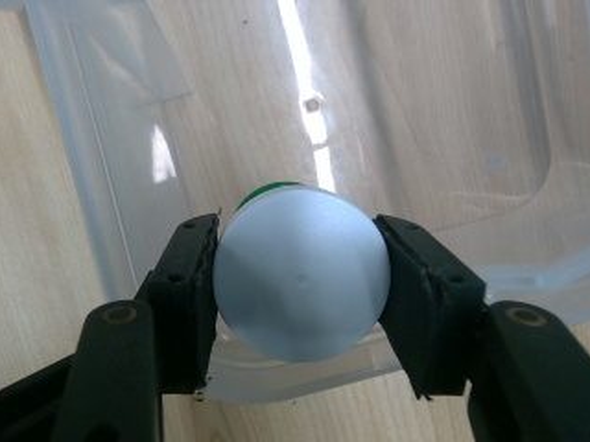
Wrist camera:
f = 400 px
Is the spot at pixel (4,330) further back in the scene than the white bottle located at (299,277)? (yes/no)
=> Yes.
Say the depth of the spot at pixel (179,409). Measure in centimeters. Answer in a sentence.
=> Along the camera's viewing axis, the spot at pixel (179,409) is 19.2 centimeters out.
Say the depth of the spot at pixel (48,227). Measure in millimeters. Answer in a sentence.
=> Relative to the camera, the spot at pixel (48,227) sits at a depth of 177 millimeters.
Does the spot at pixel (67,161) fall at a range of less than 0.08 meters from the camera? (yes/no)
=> No.
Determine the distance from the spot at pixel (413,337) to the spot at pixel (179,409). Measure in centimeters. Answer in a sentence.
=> The estimated distance from the spot at pixel (179,409) to the spot at pixel (413,337) is 15.3 centimeters.
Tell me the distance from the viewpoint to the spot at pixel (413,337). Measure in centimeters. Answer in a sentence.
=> From where the picture was taken, the spot at pixel (413,337) is about 8.1 centimeters away.
